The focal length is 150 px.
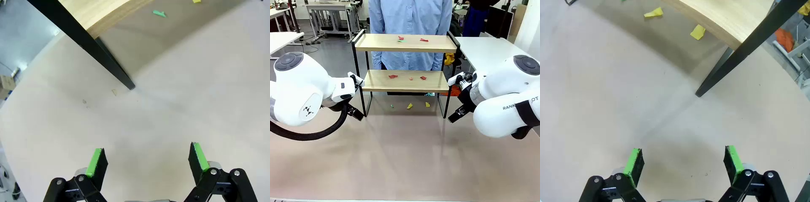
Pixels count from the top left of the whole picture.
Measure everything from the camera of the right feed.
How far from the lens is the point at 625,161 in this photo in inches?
9.19

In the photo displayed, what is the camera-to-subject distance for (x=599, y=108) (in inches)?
9.62

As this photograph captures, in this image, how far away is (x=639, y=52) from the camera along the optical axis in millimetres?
272

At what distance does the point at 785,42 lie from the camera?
4.442 feet

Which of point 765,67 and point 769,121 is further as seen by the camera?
point 765,67

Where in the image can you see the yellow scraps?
(698, 32)

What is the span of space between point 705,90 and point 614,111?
153 mm

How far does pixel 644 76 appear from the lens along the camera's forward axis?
0.264 m

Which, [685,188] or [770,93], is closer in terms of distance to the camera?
[685,188]

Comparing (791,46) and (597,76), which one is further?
(791,46)

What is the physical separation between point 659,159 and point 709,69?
186mm

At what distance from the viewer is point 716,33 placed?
12.3 cm

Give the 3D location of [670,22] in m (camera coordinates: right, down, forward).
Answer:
(-0.009, -0.165, 0.293)

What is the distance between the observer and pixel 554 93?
237 mm

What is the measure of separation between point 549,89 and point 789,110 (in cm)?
52.7

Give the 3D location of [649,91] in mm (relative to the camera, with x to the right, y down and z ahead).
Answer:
(-44, -16, 260)

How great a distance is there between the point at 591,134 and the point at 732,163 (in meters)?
0.227

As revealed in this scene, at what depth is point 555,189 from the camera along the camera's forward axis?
201 mm
